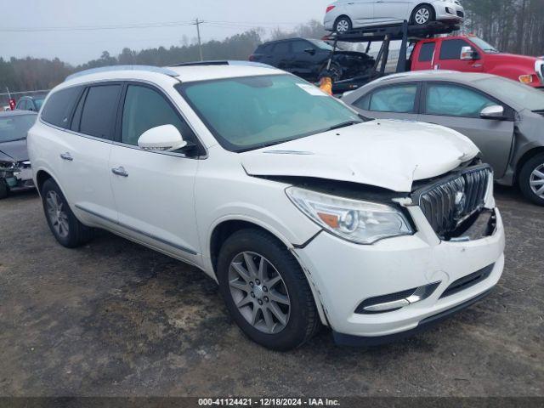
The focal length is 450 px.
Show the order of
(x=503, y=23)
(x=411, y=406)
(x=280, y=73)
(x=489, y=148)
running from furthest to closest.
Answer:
(x=503, y=23) > (x=489, y=148) > (x=280, y=73) > (x=411, y=406)

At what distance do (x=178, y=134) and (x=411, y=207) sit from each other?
1560mm

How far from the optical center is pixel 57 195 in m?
4.84

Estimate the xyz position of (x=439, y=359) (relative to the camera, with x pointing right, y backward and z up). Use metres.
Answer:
(1.00, -2.69, -0.92)

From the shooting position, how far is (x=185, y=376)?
8.95 ft

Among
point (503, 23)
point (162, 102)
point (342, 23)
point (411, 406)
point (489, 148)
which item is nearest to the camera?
point (411, 406)

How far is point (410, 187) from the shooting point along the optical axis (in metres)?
2.43

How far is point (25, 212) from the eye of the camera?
22.6ft

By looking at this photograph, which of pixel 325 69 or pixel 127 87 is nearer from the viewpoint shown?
pixel 127 87

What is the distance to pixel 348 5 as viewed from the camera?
12.1 m

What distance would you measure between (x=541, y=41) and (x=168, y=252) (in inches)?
1575

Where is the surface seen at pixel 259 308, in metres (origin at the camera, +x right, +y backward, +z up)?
(-0.08, -2.88, -0.67)

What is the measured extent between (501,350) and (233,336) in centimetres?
169

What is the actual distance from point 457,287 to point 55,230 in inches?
171

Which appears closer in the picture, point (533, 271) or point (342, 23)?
point (533, 271)

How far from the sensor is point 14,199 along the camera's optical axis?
8055mm

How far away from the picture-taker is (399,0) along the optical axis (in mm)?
11266

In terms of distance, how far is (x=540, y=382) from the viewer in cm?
244

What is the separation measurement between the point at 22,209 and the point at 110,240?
112 inches

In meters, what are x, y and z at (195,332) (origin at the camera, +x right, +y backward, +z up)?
(-0.54, -3.18, -0.91)

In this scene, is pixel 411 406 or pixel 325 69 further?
pixel 325 69

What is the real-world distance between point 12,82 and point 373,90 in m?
49.0

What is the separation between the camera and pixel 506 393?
2.38 metres
